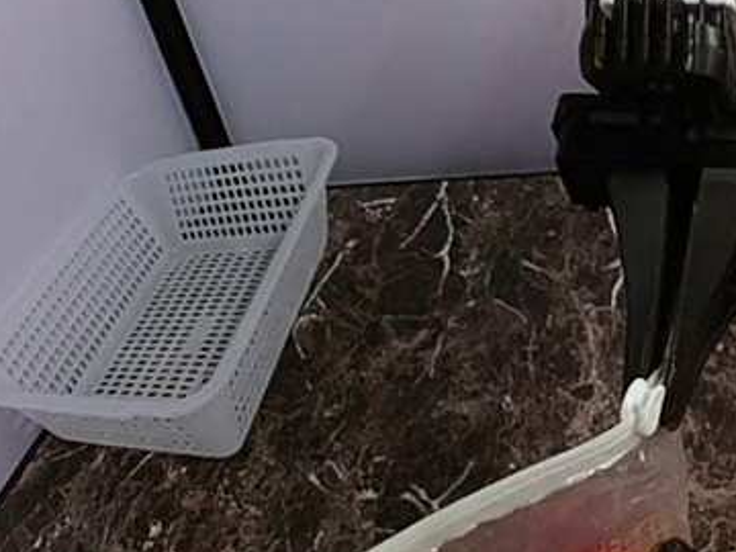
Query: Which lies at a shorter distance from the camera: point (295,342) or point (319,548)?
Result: point (319,548)
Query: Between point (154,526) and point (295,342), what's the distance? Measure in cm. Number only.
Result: 20.5
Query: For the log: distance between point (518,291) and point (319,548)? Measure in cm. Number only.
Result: 27.2
